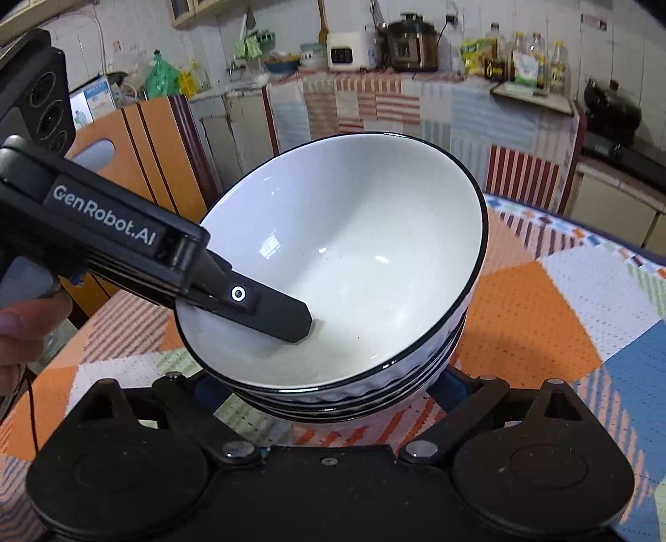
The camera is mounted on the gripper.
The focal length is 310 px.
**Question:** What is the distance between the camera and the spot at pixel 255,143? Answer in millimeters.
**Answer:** About 1551 mm.

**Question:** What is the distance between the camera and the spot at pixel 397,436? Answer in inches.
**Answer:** About 6.9 in.

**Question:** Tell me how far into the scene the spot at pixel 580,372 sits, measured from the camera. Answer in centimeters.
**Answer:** About 17.2 cm.

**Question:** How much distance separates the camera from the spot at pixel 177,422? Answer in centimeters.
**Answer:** About 6.4 cm.

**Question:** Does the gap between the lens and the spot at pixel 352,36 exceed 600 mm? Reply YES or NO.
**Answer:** YES.

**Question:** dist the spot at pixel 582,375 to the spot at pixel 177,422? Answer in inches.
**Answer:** About 9.9 in.

